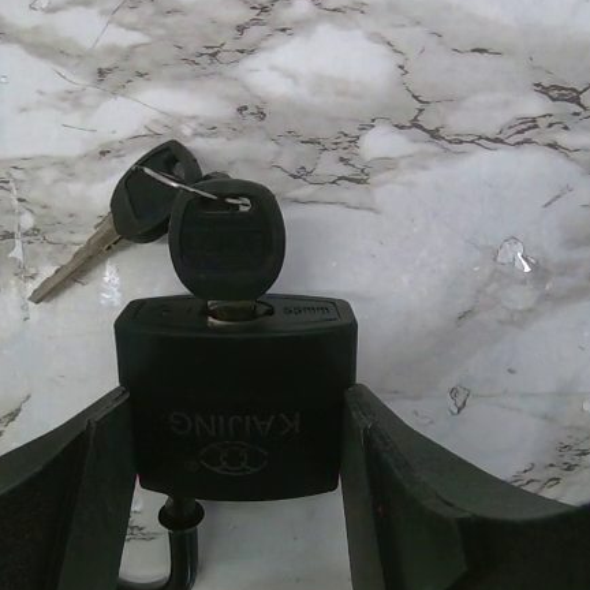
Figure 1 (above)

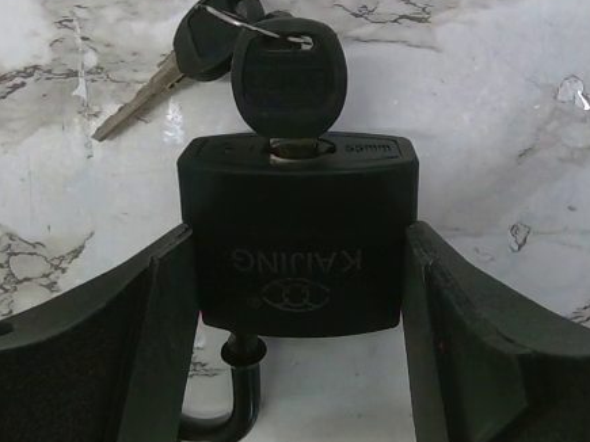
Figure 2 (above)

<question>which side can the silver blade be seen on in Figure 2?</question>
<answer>Left.</answer>
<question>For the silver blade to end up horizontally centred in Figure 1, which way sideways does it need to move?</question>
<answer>Right.</answer>
